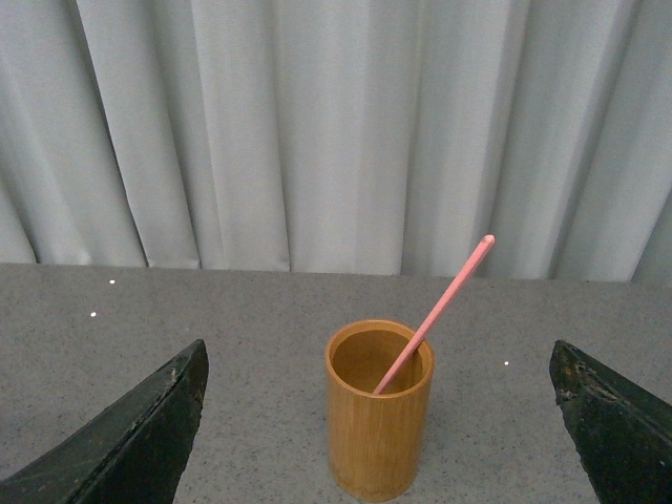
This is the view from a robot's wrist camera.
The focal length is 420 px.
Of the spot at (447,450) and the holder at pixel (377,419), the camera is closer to the holder at pixel (377,419).
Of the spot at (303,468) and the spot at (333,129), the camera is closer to the spot at (303,468).
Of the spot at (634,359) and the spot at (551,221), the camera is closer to the spot at (634,359).
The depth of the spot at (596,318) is 54.3 cm.
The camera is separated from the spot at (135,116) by 51.6 cm.
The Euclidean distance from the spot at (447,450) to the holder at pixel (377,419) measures 13.4 cm.
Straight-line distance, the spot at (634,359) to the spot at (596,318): 7.4 cm.
